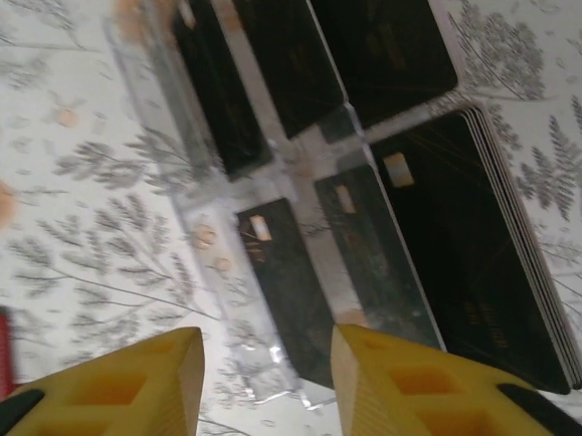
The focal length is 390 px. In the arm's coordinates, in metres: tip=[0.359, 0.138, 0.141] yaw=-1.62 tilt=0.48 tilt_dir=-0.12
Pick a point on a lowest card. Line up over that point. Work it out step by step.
Lowest card: at (291, 285)
Where the gripper would land: (258, 280)
Offset right in the image ≈ 0.013 m
Offset up in the image ≈ 0.001 m
Image right, in the arm's axes = (cos(yaw), sin(yaw)) = (cos(-1.62), sin(-1.62)) = (-0.049, -0.999)
Image up, in the arm's axes = (-sin(yaw), cos(yaw)) = (0.999, -0.049)
Move = offset right × image right + offset up × image up = 0.013 × (-0.049, -0.999) + 0.001 × (0.999, -0.049) = (0.000, -0.013) m
Goal = tip + move = (0.359, 0.138) + (0.000, -0.013) = (0.359, 0.125) m
Distance to move = √(0.000² + (-0.013)²) = 0.013 m
Lined up before the move (within 0.02 m)? 0.013 < 0.02, so yes
